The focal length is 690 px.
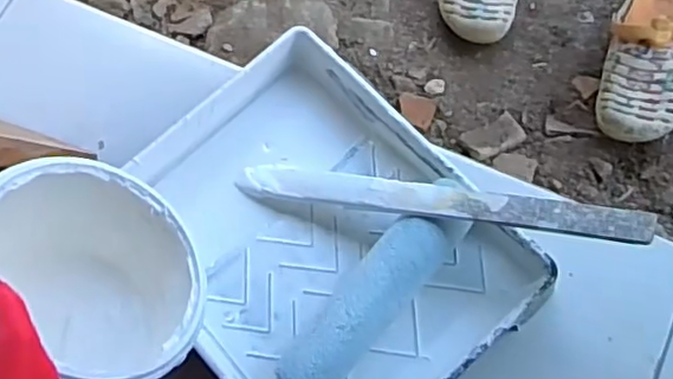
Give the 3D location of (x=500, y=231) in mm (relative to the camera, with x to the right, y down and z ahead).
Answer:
(151, 39, 638)

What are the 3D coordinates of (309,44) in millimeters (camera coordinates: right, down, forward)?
(-28, -147, 704)

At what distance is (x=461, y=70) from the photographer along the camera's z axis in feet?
2.917

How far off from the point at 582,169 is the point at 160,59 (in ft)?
1.676

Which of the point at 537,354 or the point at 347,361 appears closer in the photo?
the point at 347,361

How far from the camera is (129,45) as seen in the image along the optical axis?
0.796 meters

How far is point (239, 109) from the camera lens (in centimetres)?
70.2

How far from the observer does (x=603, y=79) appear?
32.85 inches

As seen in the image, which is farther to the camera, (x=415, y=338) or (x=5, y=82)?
(x=5, y=82)

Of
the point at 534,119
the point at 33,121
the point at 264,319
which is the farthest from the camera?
the point at 534,119

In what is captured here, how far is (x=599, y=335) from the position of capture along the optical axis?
2.159 feet

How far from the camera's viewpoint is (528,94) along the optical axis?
2.852 ft

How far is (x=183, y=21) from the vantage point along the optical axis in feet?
3.097

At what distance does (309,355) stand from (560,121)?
460 mm

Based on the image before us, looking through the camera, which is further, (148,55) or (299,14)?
(299,14)

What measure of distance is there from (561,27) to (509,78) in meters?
0.101

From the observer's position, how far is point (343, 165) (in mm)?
705

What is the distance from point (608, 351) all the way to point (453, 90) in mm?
373

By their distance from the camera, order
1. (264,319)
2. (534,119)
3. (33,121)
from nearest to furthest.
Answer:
(264,319), (33,121), (534,119)

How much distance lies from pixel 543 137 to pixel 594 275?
0.231 meters

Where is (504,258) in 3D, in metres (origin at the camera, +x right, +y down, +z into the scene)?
(0.155, 0.064, 0.642)

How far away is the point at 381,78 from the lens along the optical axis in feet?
2.903

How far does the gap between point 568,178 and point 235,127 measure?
1.317 feet
